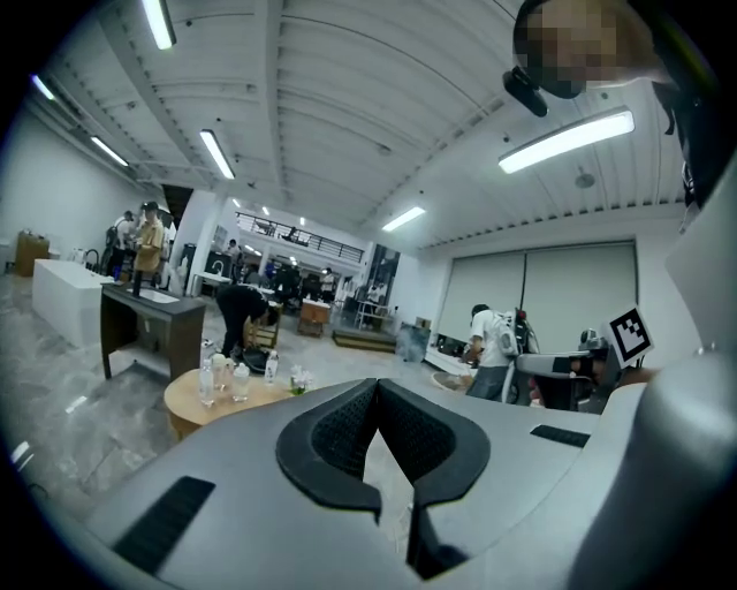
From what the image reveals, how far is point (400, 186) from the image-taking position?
93.01 inches

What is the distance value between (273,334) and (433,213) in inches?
138.06

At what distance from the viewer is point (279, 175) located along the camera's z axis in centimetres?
236.2

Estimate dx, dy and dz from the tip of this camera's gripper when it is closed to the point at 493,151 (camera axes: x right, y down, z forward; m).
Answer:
(1.229, -1.501, 1.159)

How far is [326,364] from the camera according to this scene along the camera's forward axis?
8.248ft

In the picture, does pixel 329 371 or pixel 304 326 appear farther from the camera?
pixel 304 326

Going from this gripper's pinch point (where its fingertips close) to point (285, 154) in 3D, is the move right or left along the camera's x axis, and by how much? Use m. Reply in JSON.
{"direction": "left", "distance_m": 1.307}

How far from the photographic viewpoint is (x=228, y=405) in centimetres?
62.1

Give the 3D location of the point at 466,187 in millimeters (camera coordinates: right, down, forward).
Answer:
(1266, -1416, 1956)

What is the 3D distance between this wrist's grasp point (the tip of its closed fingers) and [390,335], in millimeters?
4828

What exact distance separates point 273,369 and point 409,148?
2.445m

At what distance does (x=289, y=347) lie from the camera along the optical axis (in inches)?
108.10

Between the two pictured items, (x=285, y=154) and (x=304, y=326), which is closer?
(x=285, y=154)

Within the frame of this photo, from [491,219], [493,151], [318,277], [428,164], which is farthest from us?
[318,277]

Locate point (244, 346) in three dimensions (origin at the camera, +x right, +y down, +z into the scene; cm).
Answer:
(-159.8, 66.9, 185.6)

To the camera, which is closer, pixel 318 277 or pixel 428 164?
pixel 428 164

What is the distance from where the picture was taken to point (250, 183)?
2359 mm

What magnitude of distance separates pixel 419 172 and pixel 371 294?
3.582m

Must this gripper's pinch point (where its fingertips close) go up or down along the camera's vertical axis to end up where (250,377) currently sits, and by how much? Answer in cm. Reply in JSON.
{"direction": "down", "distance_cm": 48.8}

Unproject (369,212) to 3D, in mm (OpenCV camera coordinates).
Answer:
(-65, -1686, 3458)

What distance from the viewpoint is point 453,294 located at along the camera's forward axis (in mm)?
3721

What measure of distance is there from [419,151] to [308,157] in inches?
61.90

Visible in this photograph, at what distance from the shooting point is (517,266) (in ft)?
8.179

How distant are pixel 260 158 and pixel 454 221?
351.9 cm

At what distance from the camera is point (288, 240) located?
5.040 metres

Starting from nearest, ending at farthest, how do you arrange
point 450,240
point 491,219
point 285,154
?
1. point 285,154
2. point 491,219
3. point 450,240

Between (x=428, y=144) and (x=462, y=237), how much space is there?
2384 mm
